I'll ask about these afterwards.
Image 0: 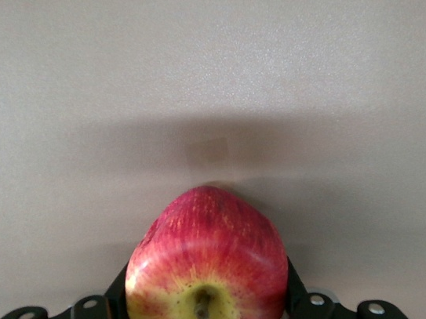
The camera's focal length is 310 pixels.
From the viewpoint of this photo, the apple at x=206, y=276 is 112 mm away.
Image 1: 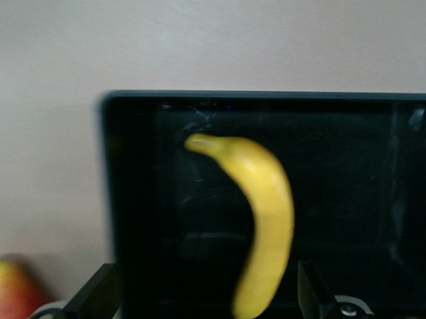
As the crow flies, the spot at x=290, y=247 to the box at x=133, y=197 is 168 mm.
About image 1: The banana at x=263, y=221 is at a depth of 264 mm.
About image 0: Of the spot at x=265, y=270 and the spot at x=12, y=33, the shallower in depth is the spot at x=265, y=270.
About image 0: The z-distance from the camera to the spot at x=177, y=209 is 131 mm.
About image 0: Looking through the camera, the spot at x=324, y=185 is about 162 mm away.
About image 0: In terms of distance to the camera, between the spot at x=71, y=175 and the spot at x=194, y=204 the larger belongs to the spot at x=71, y=175.
